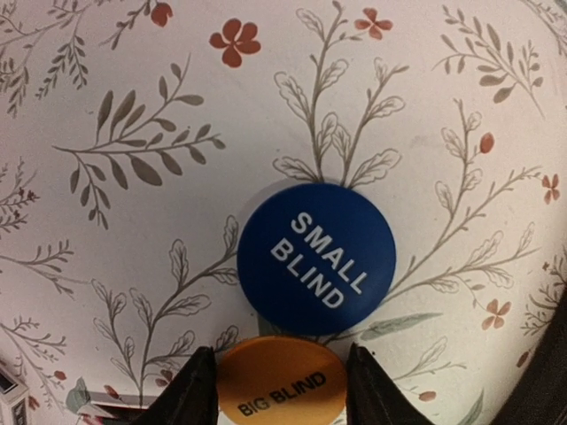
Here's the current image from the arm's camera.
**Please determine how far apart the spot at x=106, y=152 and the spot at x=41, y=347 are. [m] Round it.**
0.10m

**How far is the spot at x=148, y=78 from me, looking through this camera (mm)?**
88mm

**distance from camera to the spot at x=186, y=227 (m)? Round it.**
0.09m

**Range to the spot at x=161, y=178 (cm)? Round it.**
9cm

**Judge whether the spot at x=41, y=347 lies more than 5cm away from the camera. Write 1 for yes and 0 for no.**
1

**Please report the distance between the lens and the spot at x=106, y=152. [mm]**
91mm

